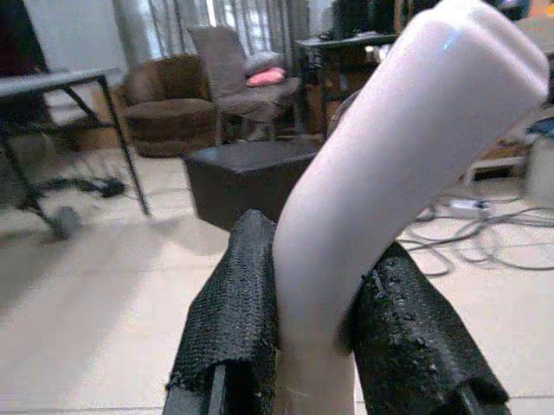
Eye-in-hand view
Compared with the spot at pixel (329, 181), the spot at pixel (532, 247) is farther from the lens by 100 cm.
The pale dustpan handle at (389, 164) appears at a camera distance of 6 cm.
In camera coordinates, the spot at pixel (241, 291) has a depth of 6 cm.
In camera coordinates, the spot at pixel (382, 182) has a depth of 6 cm.
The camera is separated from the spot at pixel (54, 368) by 87 cm.
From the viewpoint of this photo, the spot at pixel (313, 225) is 7 cm away.
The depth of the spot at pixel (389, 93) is 6 cm.
